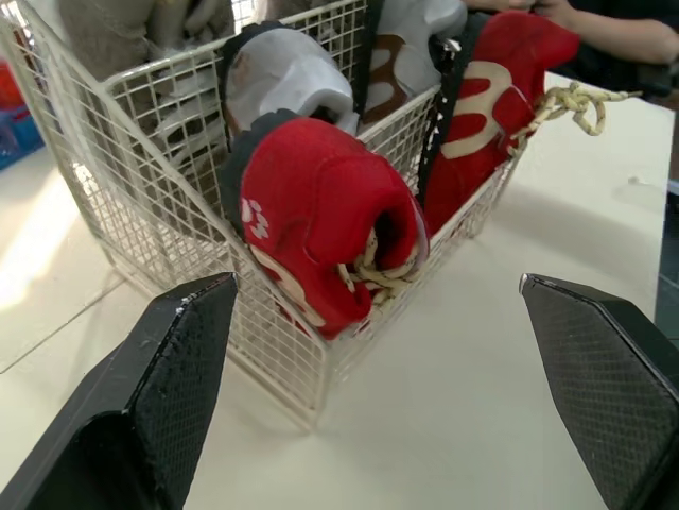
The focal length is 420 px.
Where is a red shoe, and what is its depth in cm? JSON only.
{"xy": [308, 193], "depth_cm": 14.8}
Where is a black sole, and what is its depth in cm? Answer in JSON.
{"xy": [229, 175], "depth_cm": 17.1}
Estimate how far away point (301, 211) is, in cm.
15.1
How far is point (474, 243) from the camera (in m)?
0.398
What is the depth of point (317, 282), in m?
0.160
